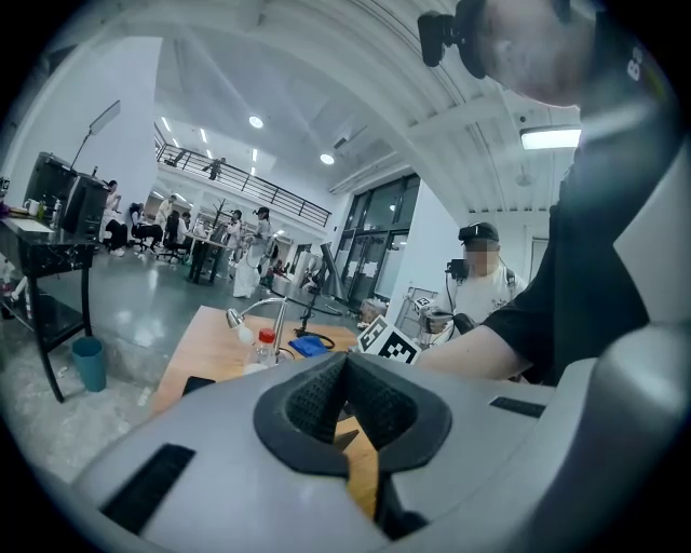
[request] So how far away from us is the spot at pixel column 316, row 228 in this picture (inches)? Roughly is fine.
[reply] 237in
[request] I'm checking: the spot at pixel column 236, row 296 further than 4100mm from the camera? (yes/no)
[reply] no
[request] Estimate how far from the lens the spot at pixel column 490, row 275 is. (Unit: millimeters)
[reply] 592mm
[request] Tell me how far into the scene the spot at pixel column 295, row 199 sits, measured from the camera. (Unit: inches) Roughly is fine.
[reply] 216in
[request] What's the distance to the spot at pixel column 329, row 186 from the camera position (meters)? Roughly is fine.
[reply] 6.02m
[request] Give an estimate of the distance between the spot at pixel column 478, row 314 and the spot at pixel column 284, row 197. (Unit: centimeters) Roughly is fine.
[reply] 619cm
